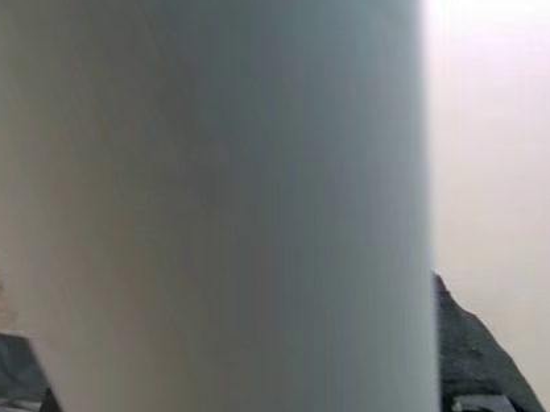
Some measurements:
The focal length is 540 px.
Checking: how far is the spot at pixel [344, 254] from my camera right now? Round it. 2 in
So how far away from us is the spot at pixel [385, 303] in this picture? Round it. 2 in
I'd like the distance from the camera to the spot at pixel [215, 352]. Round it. 2 in
